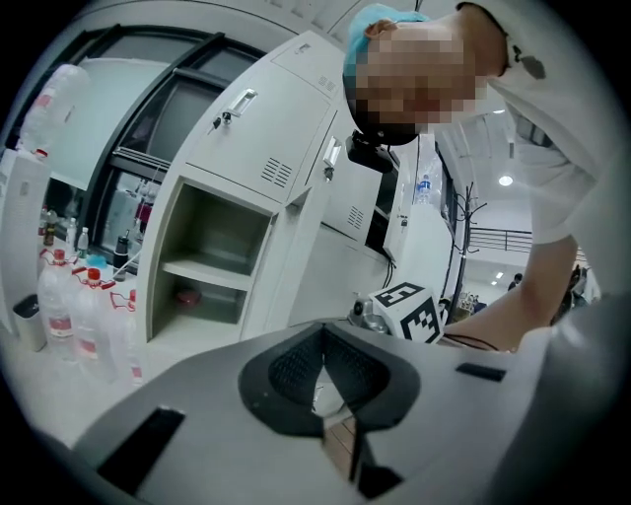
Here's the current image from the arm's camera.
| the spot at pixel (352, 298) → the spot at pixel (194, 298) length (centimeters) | 66.3 |
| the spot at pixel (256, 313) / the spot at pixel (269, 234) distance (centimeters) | 19.5 |
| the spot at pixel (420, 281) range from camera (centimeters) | 65.2 |
